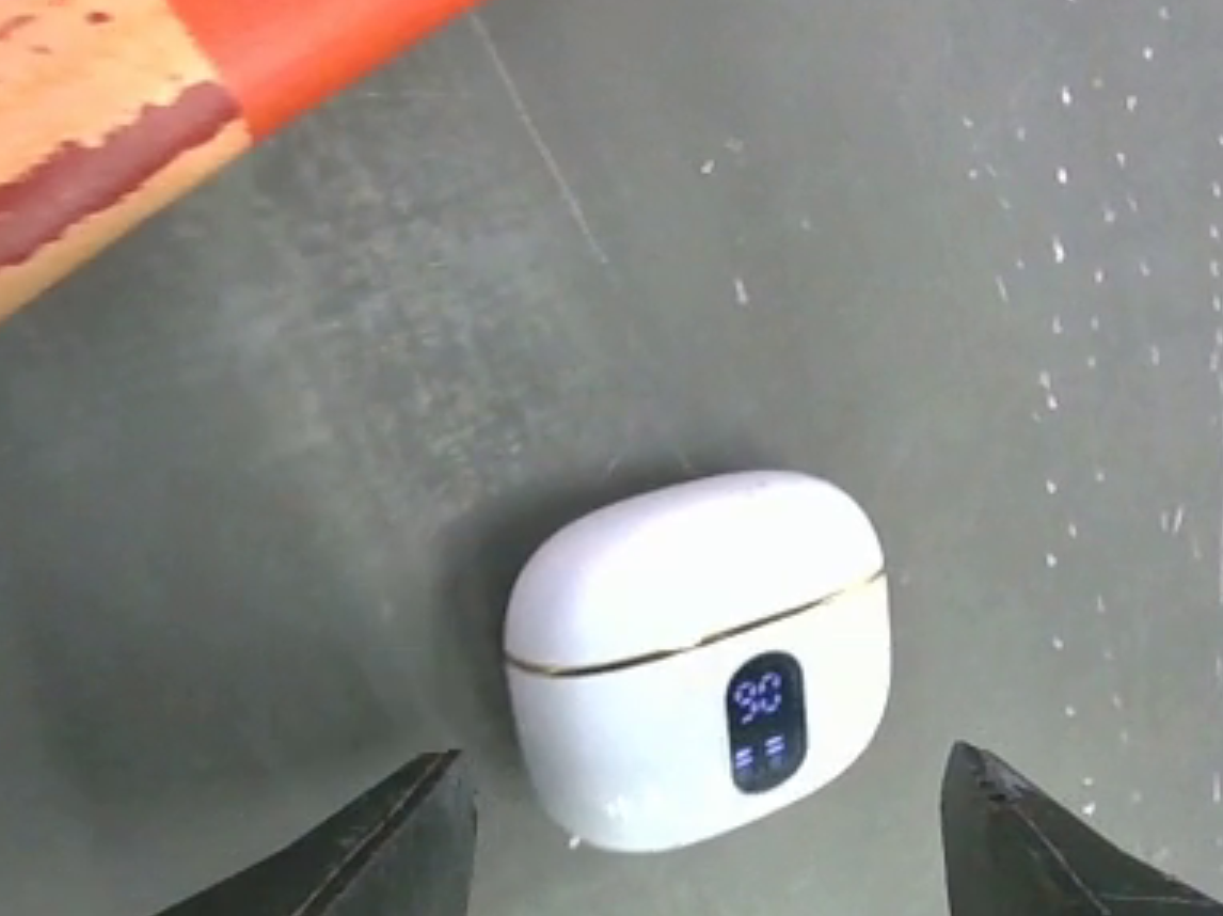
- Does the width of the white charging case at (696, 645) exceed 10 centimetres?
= nope
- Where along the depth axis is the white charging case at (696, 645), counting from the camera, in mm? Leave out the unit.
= 149
